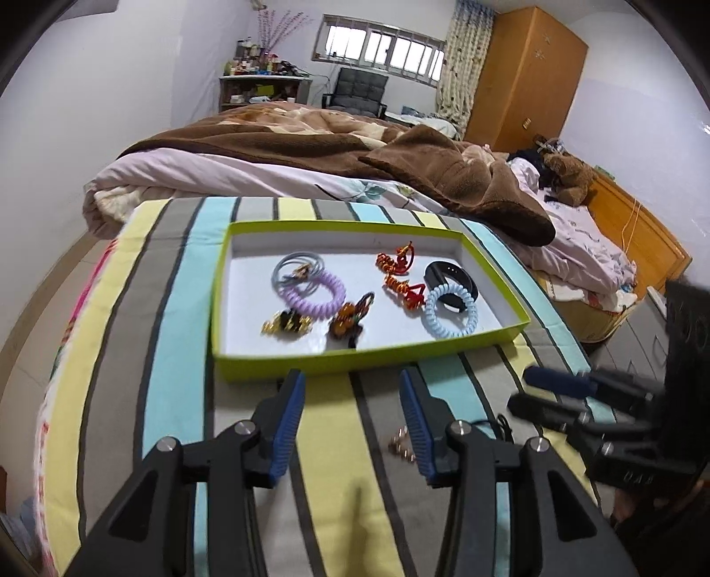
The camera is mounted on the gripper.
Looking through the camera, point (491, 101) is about 151 cm away.
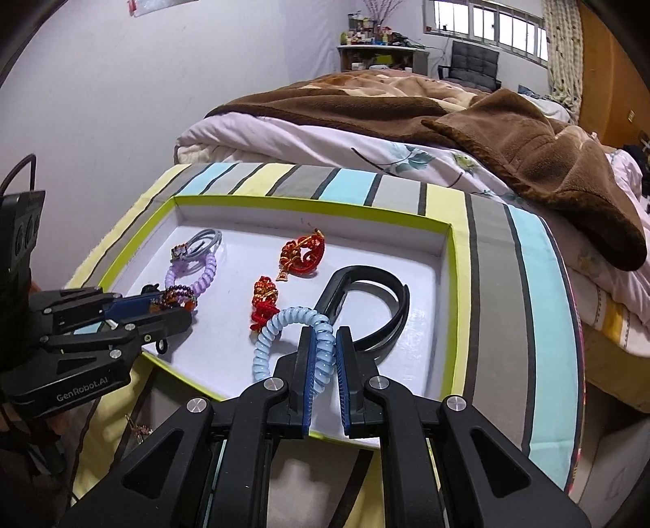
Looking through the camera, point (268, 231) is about 22 cm away.
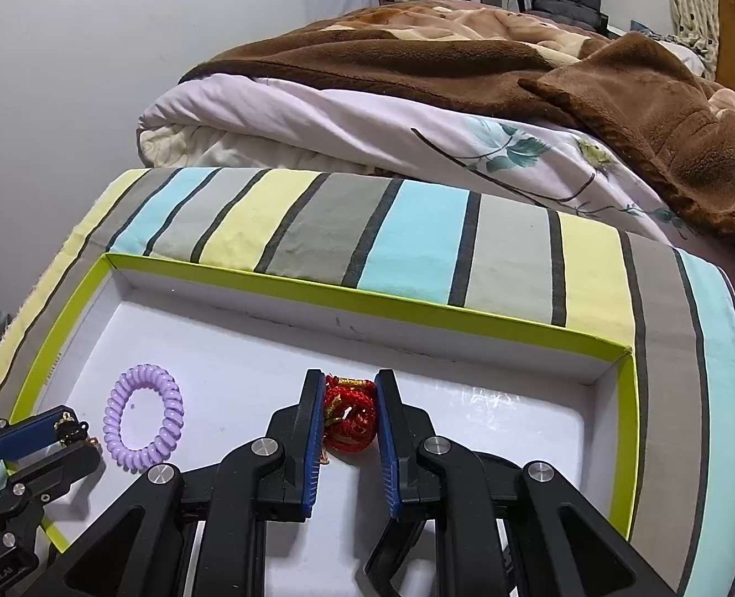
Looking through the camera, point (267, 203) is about 21 cm away.
